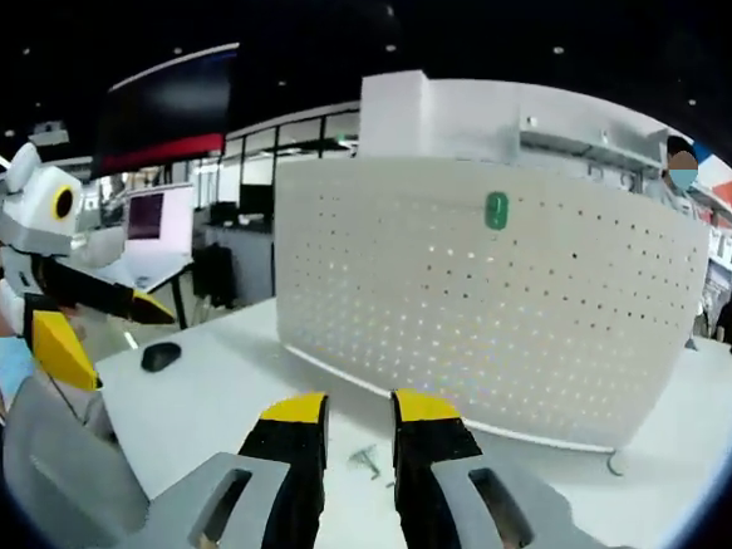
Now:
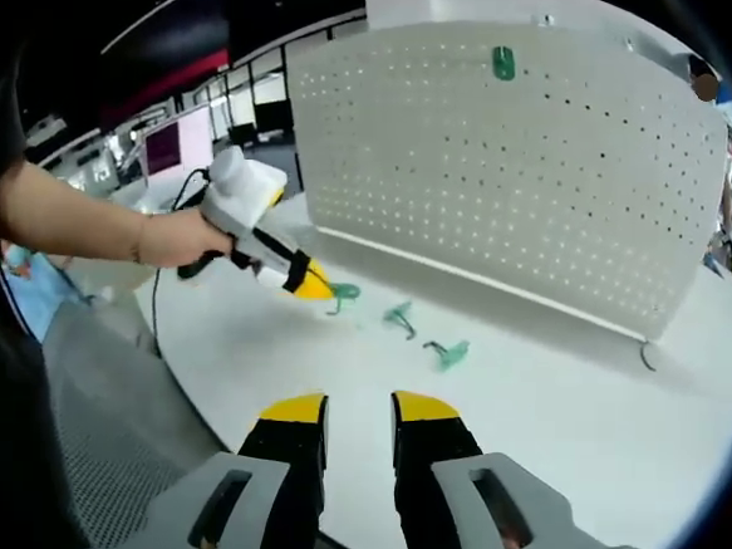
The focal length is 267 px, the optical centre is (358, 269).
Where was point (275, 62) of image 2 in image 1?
[268, 141]
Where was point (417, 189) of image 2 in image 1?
[393, 320]
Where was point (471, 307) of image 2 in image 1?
hidden
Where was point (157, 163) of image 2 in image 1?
[137, 230]
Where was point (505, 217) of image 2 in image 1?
[482, 348]
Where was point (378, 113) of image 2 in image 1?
[361, 238]
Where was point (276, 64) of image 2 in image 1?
[269, 144]
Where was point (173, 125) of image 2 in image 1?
[159, 195]
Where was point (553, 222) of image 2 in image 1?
[529, 354]
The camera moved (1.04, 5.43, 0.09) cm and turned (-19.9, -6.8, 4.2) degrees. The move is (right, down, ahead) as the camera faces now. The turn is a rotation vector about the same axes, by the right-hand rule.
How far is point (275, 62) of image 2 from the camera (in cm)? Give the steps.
In image 1: (268, 141)
Lens distortion: too large to triangulate
Depth ≈ 342.5 cm
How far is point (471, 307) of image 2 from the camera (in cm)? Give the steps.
In image 1: hidden, so can't triangulate
Depth ≈ 34.3 cm
